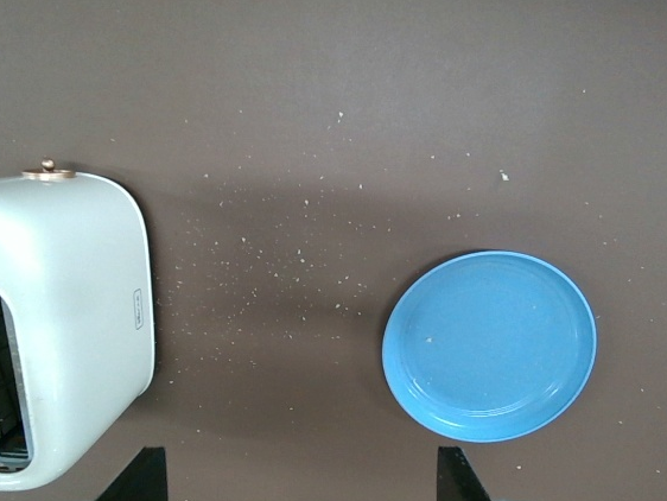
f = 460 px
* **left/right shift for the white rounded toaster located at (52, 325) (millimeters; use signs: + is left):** 177
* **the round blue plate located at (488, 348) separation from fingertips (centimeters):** 32.9
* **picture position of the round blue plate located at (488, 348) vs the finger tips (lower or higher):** higher
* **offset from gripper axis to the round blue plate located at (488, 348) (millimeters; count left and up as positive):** [-162, -27]
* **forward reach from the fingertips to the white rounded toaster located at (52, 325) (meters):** 0.142
